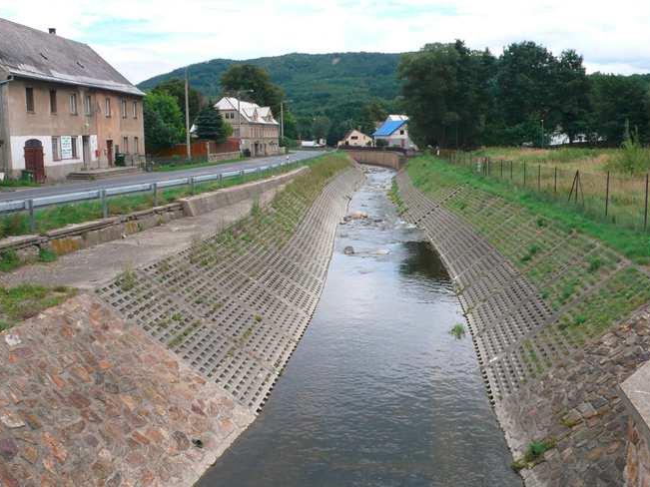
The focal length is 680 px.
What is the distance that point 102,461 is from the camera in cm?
1120

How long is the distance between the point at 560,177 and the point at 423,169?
2903 cm

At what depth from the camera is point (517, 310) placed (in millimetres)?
20342

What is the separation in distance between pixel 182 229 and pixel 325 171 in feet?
132

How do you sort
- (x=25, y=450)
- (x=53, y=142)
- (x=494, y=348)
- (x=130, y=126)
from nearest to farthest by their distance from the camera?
(x=25, y=450), (x=494, y=348), (x=53, y=142), (x=130, y=126)

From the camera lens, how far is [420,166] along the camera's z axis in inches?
2789

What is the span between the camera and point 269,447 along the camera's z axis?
13.8 metres

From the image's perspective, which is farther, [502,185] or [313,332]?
[502,185]

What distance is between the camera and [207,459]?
512 inches

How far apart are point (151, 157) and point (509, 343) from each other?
51891 mm

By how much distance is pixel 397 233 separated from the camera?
133 feet

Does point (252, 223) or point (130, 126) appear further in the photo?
point (130, 126)

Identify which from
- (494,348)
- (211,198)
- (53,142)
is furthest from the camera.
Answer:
(53,142)

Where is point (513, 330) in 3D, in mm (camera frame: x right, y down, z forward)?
(5334, 2469, 19156)

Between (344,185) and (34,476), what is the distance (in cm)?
5787

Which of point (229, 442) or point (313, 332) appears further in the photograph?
point (313, 332)

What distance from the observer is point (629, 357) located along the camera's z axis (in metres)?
13.3

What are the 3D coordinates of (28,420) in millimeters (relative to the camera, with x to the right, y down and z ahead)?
(-4648, 2778, 10647)

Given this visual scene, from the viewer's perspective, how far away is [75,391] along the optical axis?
39.6 feet

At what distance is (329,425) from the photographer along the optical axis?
1477cm

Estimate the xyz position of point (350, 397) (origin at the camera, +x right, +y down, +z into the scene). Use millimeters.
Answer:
(622, 3695, 16248)

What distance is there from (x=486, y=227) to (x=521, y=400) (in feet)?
58.0

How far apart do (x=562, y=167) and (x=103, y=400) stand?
39060 mm
